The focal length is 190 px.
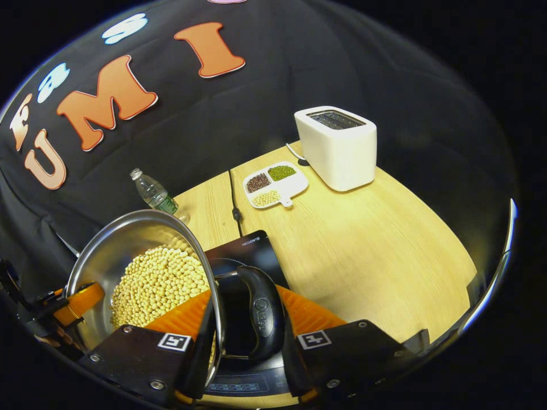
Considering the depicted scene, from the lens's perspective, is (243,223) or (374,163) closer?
(374,163)

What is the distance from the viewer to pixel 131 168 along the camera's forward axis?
0.54m

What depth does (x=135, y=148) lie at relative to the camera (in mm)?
496

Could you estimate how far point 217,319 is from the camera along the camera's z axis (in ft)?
0.29

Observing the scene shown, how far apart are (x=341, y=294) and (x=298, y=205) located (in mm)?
241

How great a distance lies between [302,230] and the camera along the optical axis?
367 millimetres

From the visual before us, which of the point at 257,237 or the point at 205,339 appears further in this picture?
the point at 257,237

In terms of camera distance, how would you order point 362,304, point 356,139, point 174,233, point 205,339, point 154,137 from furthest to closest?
point 154,137
point 356,139
point 362,304
point 174,233
point 205,339

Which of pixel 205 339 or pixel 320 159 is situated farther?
pixel 320 159

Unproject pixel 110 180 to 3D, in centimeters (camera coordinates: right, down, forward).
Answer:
(-65.4, -12.5, 52.1)

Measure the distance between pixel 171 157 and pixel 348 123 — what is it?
59.7 cm

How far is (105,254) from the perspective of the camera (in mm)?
167

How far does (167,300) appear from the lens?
0.15 m

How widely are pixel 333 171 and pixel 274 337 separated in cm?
35.7

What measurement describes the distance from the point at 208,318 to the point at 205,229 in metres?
0.40

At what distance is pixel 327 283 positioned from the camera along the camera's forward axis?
0.27 metres

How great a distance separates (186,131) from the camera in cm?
54.1

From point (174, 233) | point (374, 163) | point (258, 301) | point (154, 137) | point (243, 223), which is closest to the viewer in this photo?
point (258, 301)

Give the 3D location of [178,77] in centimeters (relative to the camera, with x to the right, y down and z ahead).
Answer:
(-27.9, -48.5, 39.3)

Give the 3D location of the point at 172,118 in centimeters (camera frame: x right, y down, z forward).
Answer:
(-32.6, -34.3, 49.0)

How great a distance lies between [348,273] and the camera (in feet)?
0.89

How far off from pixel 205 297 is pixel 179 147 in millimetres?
628

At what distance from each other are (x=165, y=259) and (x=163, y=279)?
0.03 metres
